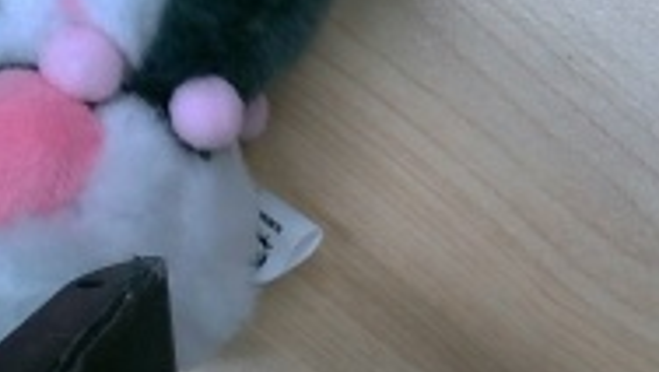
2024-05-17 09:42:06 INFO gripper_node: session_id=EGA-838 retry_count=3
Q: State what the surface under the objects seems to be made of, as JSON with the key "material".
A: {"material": "wood"}
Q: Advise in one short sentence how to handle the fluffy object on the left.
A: Grip it gently by its body and avoid pulling on the small attached parts.
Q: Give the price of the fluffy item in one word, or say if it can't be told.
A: Unknown
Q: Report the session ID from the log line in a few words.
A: The session ID is EGA-838.
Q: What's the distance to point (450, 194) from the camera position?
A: 5.6 inches.
